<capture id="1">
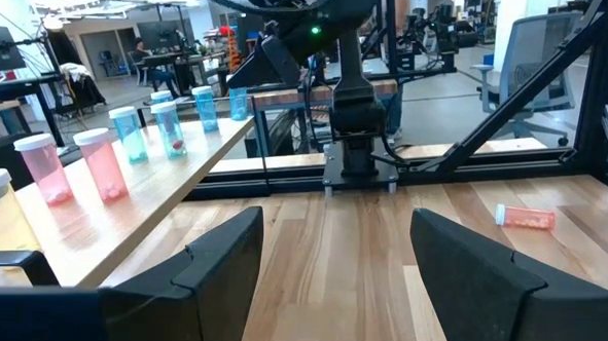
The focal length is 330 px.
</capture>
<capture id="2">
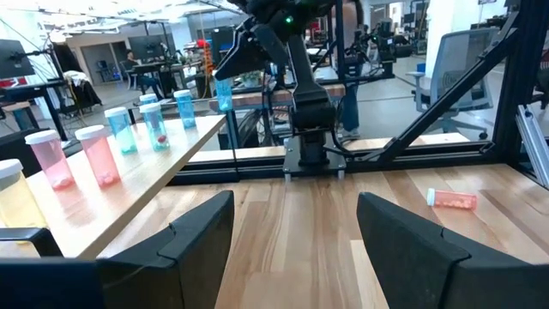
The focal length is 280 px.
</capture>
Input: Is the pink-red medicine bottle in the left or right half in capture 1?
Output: Right
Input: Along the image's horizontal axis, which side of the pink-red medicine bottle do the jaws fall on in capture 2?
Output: Left
